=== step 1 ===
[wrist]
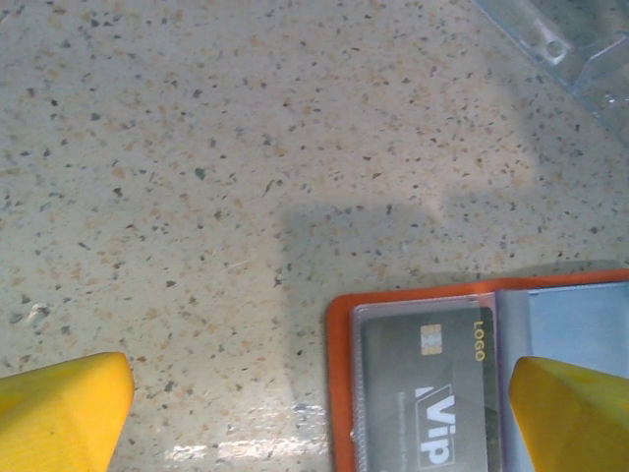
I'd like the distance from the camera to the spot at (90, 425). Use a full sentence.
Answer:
From the viewpoint of this photo, the spot at (90, 425) is 7.8cm away.
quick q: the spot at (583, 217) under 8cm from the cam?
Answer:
no
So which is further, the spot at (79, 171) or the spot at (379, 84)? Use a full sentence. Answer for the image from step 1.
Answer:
Between the spot at (79, 171) and the spot at (379, 84), the one lying at greater depth is the spot at (379, 84).
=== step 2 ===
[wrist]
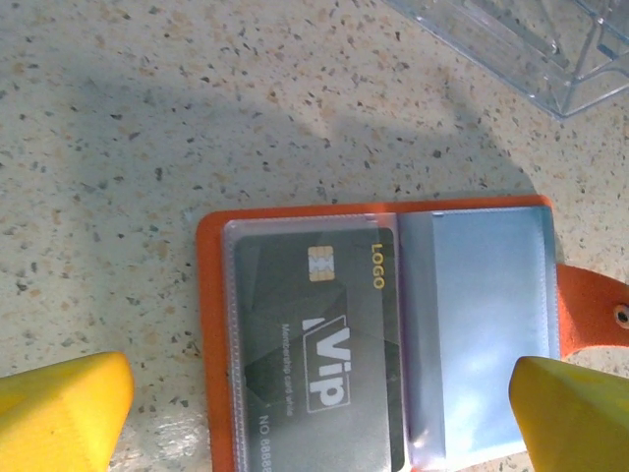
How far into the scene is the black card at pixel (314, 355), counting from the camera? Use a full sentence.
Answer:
The depth of the black card at pixel (314, 355) is 12.5cm.
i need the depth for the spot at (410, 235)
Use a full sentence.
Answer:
Along the camera's viewing axis, the spot at (410, 235) is 13.7cm out.
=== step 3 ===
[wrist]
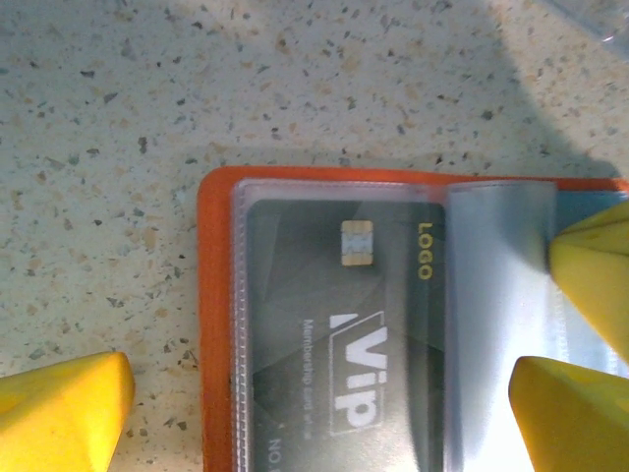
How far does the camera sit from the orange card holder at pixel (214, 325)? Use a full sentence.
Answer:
The estimated depth of the orange card holder at pixel (214, 325) from the camera is 9.9cm.
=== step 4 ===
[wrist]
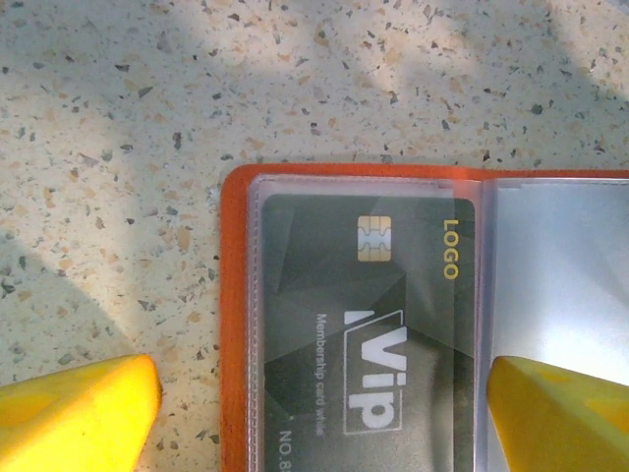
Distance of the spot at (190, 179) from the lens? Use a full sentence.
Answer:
The camera sees the spot at (190, 179) at a depth of 9.6cm.
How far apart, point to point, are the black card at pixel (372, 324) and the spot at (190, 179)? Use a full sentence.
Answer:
Measured point to point, the black card at pixel (372, 324) and the spot at (190, 179) are 5.9cm apart.
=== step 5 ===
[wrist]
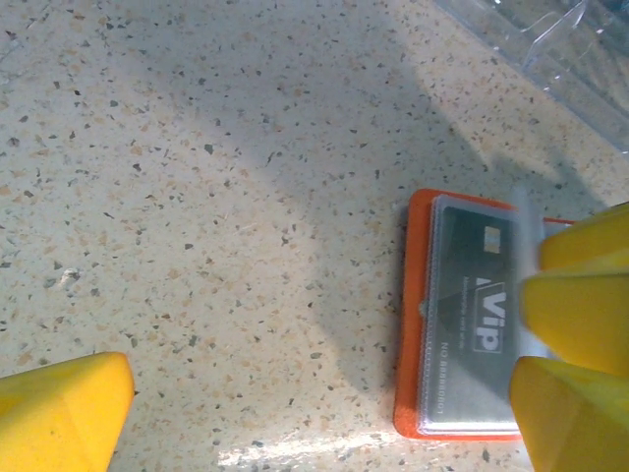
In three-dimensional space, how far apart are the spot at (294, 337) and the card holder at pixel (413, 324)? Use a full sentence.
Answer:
The spot at (294, 337) and the card holder at pixel (413, 324) sit about 5.0cm from each other.
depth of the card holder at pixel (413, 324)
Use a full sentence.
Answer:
The card holder at pixel (413, 324) sits 15.9cm from the camera.
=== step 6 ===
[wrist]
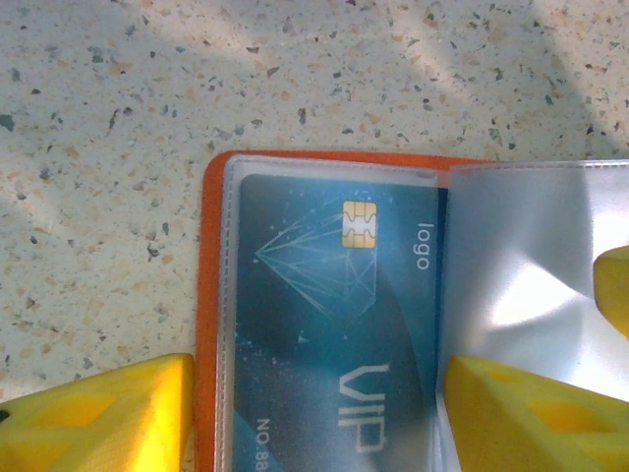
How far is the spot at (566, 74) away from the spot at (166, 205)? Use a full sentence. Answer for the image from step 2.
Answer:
The Euclidean distance from the spot at (566, 74) to the spot at (166, 205) measures 18.0cm.
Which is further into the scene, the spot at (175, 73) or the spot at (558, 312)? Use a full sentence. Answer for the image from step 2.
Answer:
Comparing the spot at (558, 312) and the spot at (175, 73), the more distant object is the spot at (558, 312).
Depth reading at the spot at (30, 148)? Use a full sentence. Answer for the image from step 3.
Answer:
The spot at (30, 148) has a depth from the camera of 9.5cm.
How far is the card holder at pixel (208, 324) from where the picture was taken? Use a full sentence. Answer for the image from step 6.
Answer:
In camera coordinates, the card holder at pixel (208, 324) has a depth of 9.3cm.
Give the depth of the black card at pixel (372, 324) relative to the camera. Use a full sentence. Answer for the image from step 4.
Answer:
Relative to the camera, the black card at pixel (372, 324) sits at a depth of 9.7cm.
